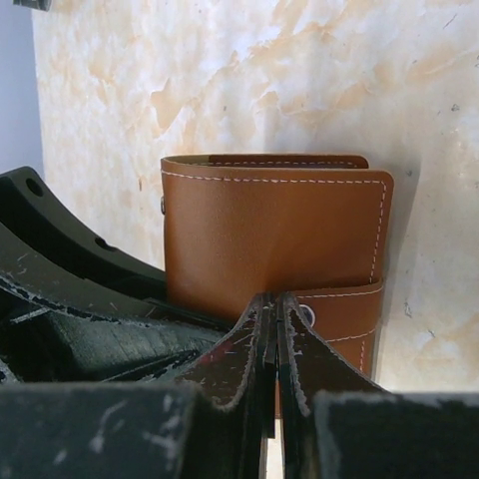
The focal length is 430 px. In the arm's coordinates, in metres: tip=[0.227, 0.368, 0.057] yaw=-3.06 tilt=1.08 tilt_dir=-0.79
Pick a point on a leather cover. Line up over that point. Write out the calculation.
Leather cover: pixel (276, 217)
Where the gripper would land: (356, 285)
Error right in the image ≈ 0.002 m
Error up in the image ≈ 0.029 m
Image right, in the arm's axes = (cos(yaw), sin(yaw)) = (cos(-3.06), sin(-3.06)) = (-0.997, -0.082)
Image up, in the arm's axes = (-sin(yaw), cos(yaw)) = (0.082, -0.997)
Move = error right · image right + error up · image up = 0.002 · (-0.997, -0.082) + 0.029 · (0.082, -0.997) = (0.000, -0.029) m
Goal = tip + move = (0.227, 0.368) + (0.000, -0.029) = (0.227, 0.339) m
Distance to move = √(0.000² + (-0.029)²) = 0.029 m
Lined up to begin with (within 0.02 m)? 0.029 ≥ 0.02, so no
